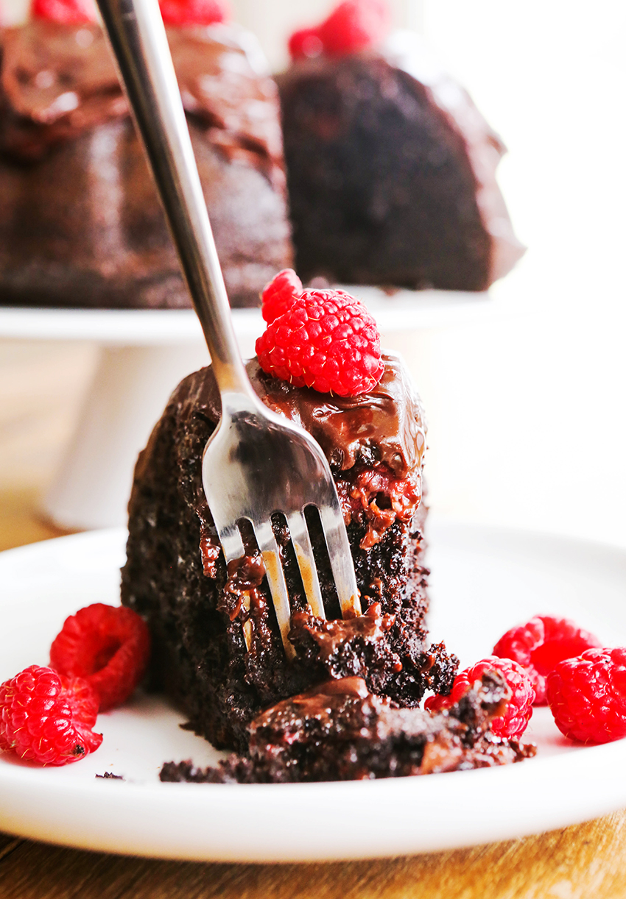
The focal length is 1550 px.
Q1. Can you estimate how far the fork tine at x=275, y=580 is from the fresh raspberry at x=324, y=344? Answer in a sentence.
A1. The fresh raspberry at x=324, y=344 and the fork tine at x=275, y=580 sit about 0.05 meters from each other.

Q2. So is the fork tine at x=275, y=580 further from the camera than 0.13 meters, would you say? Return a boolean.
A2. True

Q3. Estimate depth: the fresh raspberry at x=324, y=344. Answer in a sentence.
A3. The depth of the fresh raspberry at x=324, y=344 is 0.29 meters.

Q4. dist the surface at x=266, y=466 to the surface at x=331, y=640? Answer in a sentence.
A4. The estimated distance from the surface at x=331, y=640 to the surface at x=266, y=466 is 0.03 meters.

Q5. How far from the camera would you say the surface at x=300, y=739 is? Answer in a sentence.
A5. Relative to the camera, the surface at x=300, y=739 sits at a depth of 0.26 meters.

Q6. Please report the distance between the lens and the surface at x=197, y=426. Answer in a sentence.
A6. From the viewpoint of this photo, the surface at x=197, y=426 is 0.30 meters away.

